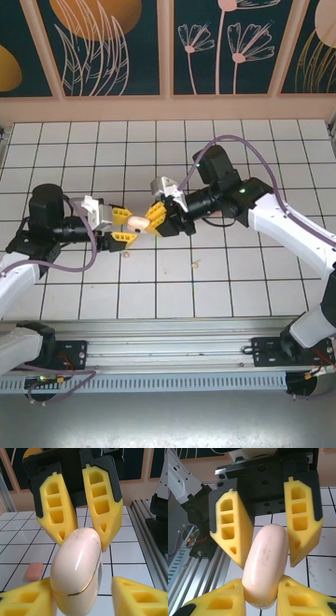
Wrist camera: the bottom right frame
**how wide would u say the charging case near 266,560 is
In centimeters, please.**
2.2

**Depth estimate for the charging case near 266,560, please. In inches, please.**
3.2

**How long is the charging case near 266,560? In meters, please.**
0.049

